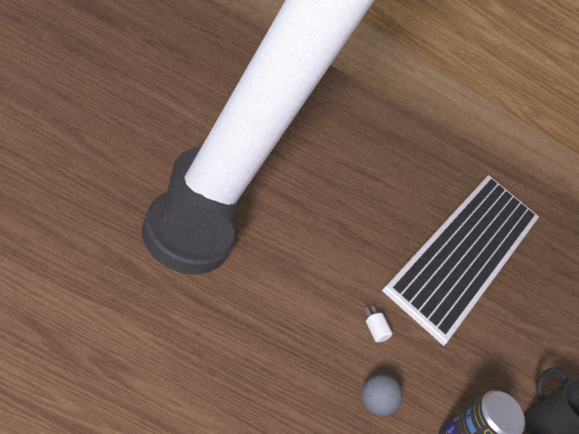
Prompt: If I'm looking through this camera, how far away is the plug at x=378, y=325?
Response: About 1062 mm.

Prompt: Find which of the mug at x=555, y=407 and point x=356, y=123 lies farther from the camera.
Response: Probably point x=356, y=123.

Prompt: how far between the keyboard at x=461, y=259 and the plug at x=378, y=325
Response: Approximately 259 mm.

